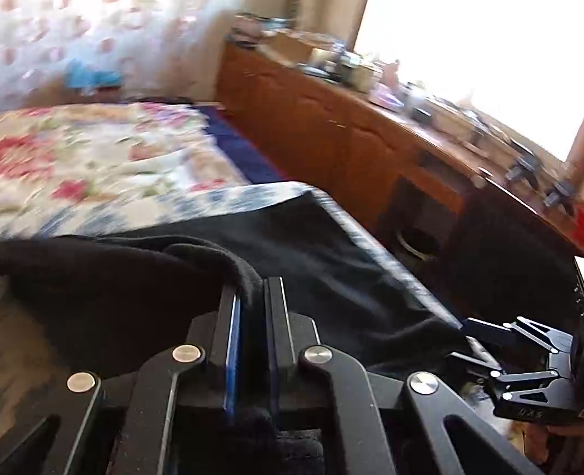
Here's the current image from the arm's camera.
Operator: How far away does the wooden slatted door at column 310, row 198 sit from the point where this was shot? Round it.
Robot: not found
Operator: Does this frame include the black garment?
Robot: yes
